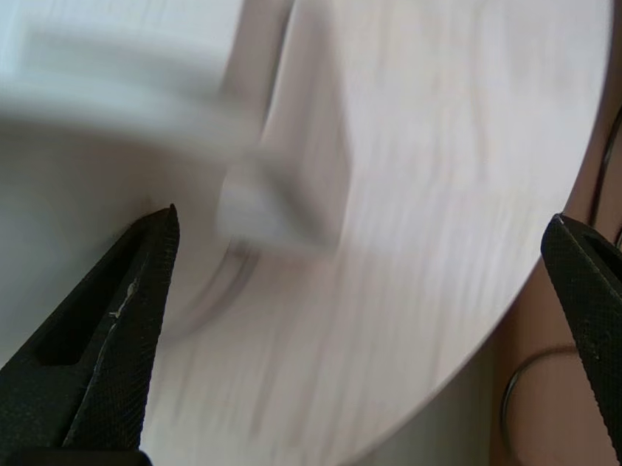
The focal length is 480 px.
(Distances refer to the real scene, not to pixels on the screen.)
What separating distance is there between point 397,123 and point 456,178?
0.039 metres

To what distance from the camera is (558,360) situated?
1.561ft

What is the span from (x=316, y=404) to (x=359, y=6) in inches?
7.87

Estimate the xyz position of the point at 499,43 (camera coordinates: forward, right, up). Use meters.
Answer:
(0.233, 0.094, 0.094)

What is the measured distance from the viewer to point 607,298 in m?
0.085

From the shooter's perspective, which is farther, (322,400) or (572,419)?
(572,419)

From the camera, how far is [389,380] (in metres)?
0.214

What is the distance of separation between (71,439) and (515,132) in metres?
0.221

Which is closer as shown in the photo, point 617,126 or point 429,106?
point 429,106

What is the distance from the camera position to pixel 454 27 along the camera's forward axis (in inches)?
9.37

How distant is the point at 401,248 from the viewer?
8.77 inches

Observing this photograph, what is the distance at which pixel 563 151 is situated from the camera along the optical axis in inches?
8.66

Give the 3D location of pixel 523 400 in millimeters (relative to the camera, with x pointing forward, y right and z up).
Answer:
(471, 217, -171)

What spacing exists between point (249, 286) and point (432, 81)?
135mm

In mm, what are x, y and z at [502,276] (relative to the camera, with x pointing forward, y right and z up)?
(213, 88, -20)

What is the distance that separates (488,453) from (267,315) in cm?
37.4

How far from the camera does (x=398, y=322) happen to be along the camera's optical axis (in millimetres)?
217

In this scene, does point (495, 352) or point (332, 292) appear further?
point (495, 352)

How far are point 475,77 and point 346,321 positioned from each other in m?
0.135

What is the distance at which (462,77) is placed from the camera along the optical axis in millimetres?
233

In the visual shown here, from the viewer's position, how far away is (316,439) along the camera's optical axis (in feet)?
0.703
